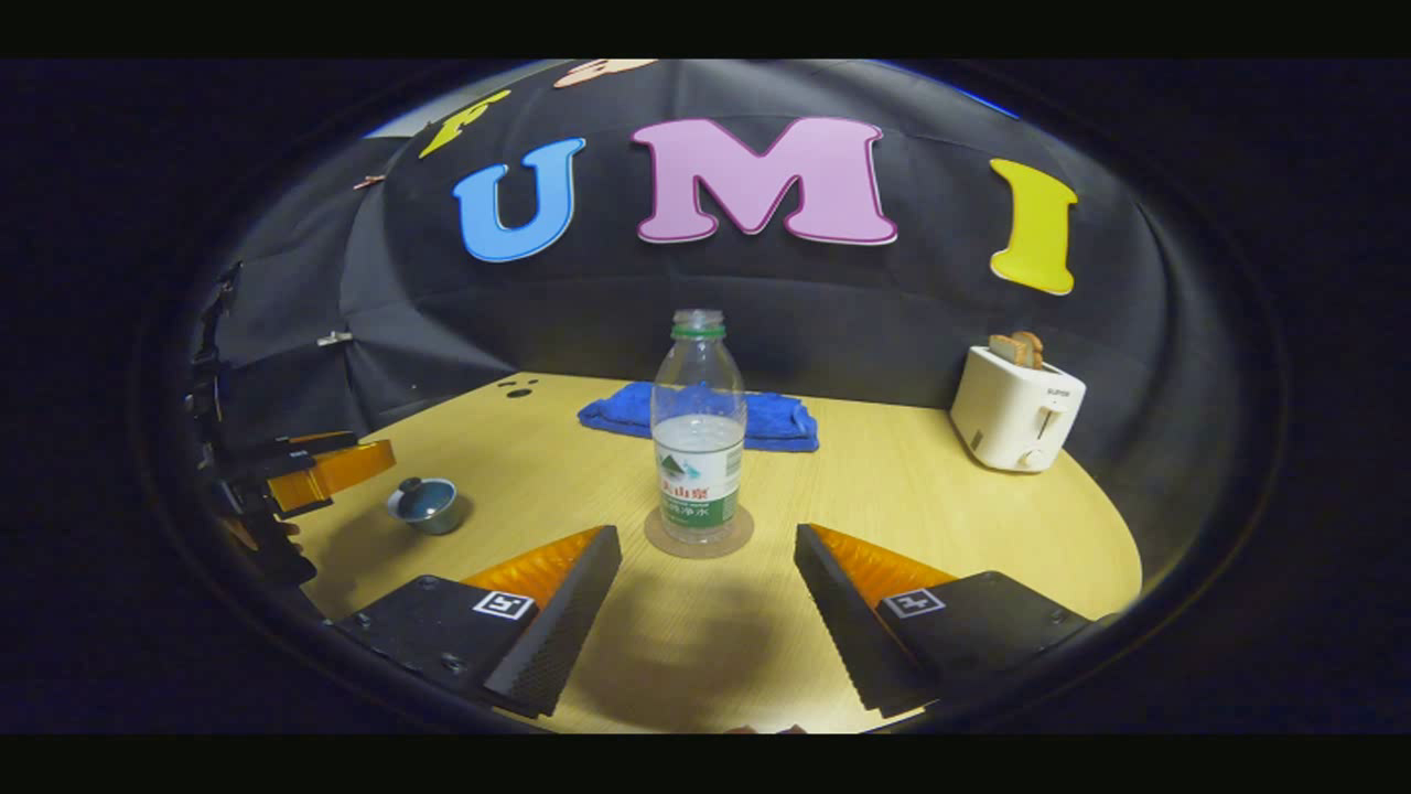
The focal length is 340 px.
Query: Can you estimate how wide the bottle at column 698, row 389 actually is? A rough figure will do. Tell me briefly.
Result: Around 62 millimeters, I'd say.
Query: Estimate the distance that separates the towel at column 781, row 428 and the coaster at column 722, row 544. A rough figure will do. Tell me briefly.
Result: Roughly 222 millimeters.
Query: Which lies at the greater depth: the bottle at column 698, row 389 or the coaster at column 722, row 544? Tell me briefly.
Result: The coaster is more distant.
